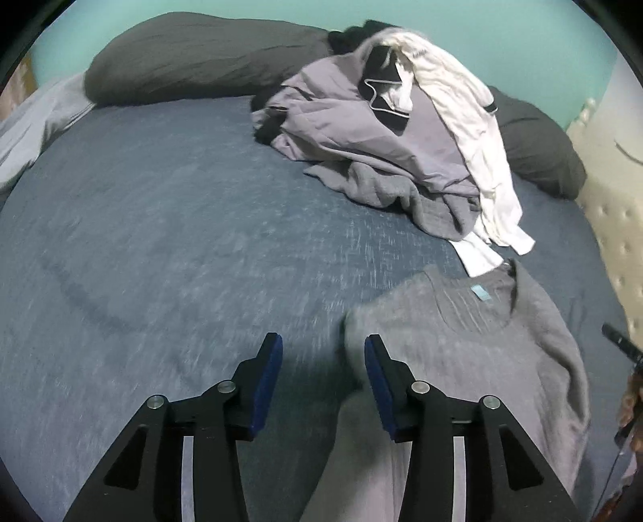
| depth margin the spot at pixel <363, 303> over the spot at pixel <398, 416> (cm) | 17.6 |
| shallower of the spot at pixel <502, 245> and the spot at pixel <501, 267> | spot at pixel <501, 267> |
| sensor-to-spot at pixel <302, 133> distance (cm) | 30.4 |
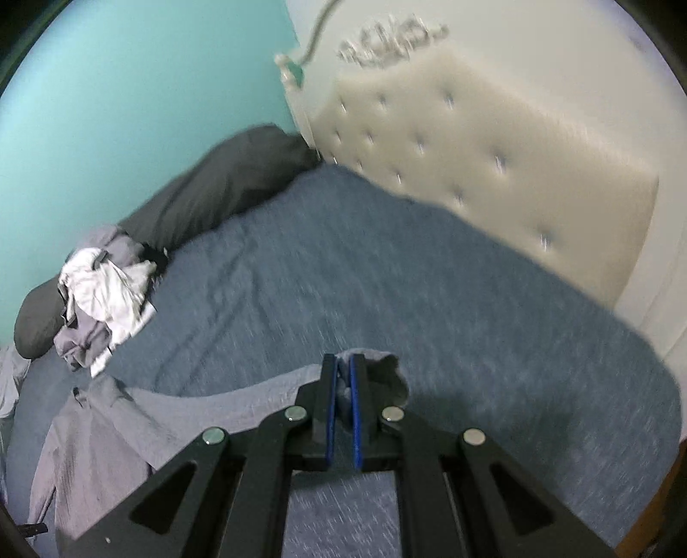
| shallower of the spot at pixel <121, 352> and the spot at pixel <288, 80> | spot at pixel <121, 352> |
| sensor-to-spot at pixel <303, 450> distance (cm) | 6.9 |
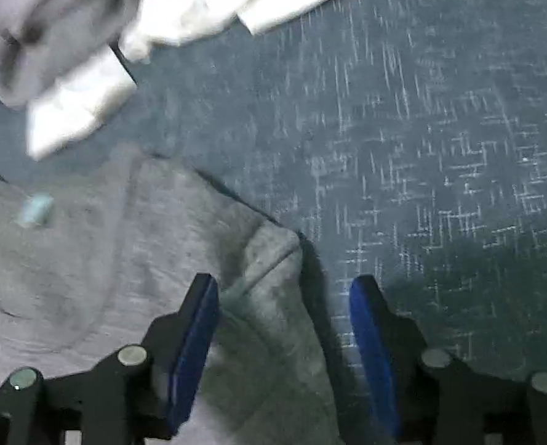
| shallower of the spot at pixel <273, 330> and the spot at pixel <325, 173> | spot at pixel <273, 330> |
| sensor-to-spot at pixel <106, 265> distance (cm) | 18.7 |
